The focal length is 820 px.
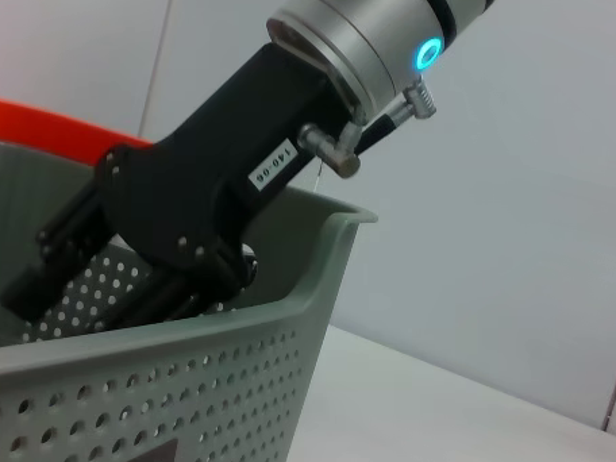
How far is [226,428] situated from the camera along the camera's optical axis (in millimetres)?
309

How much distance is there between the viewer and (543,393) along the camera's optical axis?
0.901 m

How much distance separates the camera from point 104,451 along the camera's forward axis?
0.784 ft

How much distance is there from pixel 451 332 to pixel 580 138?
0.833ft

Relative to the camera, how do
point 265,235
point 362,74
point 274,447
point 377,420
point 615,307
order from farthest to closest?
point 615,307 > point 377,420 > point 265,235 > point 274,447 > point 362,74

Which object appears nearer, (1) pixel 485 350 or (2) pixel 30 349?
(2) pixel 30 349

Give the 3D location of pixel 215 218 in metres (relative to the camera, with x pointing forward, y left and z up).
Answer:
(0.300, 0.034, 0.005)

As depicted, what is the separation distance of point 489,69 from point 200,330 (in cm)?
74.2

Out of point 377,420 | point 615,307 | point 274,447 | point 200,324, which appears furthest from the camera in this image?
point 615,307

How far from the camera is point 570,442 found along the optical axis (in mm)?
796

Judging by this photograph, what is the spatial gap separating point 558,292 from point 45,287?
66.8cm

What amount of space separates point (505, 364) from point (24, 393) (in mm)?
779

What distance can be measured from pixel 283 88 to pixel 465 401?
59.2 centimetres

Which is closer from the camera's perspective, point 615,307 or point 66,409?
point 66,409

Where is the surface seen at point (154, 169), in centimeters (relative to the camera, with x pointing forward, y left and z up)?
(31.0, 5.8, 2.3)

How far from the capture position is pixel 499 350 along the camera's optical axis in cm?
92.2

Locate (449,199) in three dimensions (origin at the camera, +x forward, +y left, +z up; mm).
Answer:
(948, -161, 36)

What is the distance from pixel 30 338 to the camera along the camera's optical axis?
1.627ft

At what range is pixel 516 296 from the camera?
2.998ft

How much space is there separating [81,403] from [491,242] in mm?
751

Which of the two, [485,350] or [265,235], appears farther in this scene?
[485,350]

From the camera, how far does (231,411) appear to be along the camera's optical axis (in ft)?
1.010

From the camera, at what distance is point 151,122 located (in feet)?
2.218
